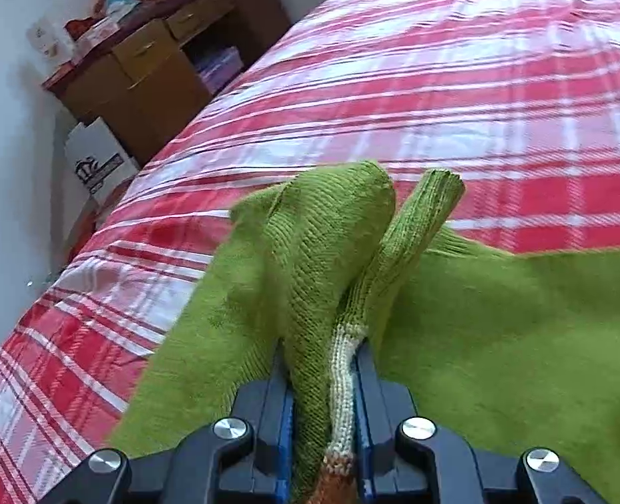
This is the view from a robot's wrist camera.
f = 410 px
**Question:** From where this photo was taken, how far away is the surface at (341, 57)?
**Answer:** It's 18.9 in away.

**Question:** What's the distance to the surface at (586, 263) from the camera position?
**Answer:** Estimated at 6.1 in.

**Question:** Camera-to-surface at (33, 63) range?
**Answer:** Looks like 55.4 in.

**Question:** How far from the camera would you say the surface at (500, 488) is?
**Answer:** I'd say 2.5 in.

